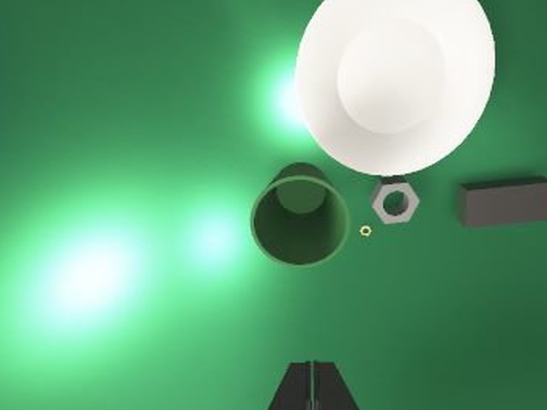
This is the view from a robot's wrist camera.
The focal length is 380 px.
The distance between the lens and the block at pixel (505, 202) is 33.3 cm.
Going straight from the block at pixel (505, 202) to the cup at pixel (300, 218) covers 19.2 cm.
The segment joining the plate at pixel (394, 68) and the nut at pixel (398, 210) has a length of 12.8 cm.
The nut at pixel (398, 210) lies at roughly 35.5 cm from the camera.
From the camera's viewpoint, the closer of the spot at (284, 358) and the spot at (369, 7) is the spot at (369, 7).
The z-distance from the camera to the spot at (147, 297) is 42.3 cm.
